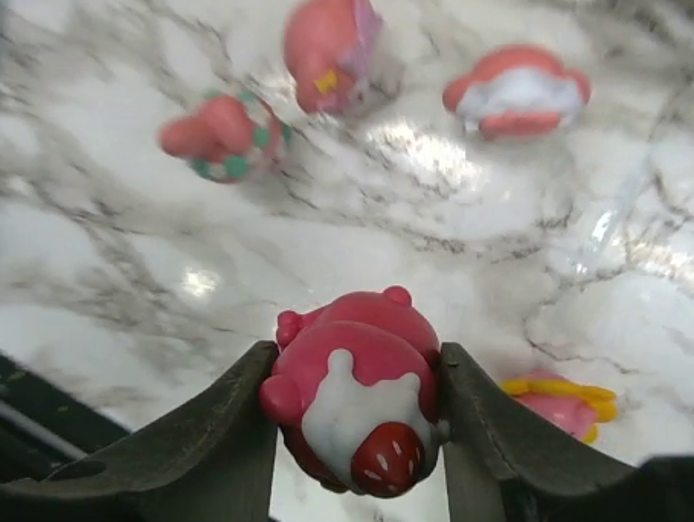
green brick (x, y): no green brick in this image
yellow-petalled toy pixel: (562, 403)
the surface at (55, 434) range from camera (inches): 13.5
